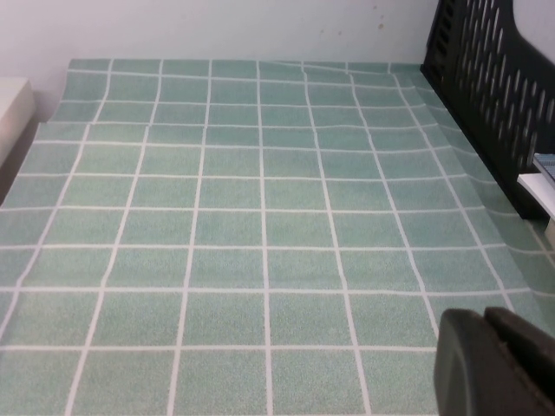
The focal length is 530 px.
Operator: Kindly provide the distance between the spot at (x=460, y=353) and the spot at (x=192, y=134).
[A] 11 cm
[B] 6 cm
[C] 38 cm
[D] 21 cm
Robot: [C]
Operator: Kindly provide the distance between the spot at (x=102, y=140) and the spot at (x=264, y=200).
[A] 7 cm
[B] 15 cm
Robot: [B]
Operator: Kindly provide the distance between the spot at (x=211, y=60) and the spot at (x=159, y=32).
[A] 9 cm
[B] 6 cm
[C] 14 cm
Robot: [B]
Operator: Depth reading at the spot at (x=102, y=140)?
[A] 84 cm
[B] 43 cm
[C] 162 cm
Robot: [B]
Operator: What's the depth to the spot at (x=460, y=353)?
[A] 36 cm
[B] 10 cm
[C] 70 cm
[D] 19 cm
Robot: [B]
